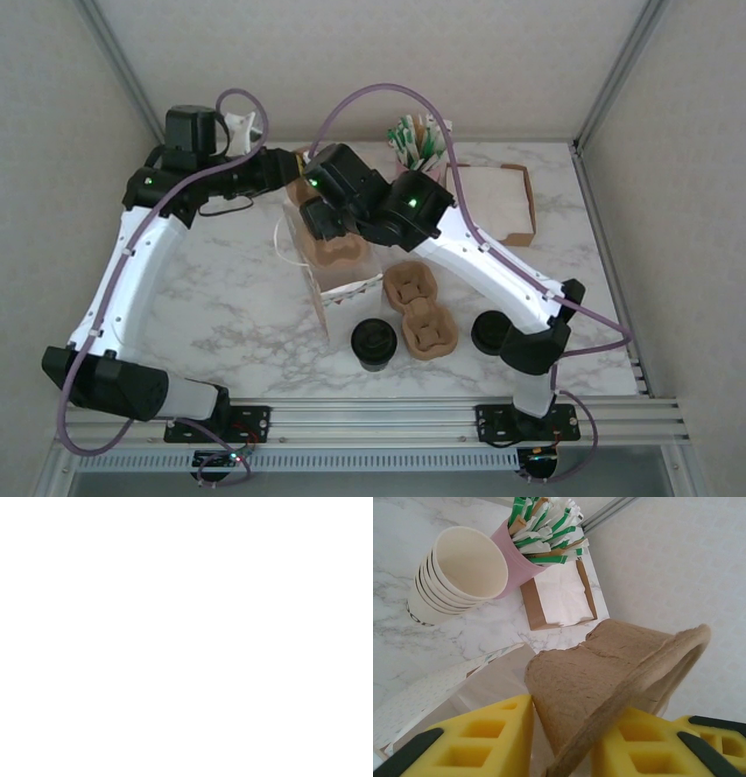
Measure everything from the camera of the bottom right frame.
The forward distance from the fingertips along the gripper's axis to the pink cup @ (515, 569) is 33.0 cm.
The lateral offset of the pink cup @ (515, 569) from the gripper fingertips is 8.1 cm to the left.
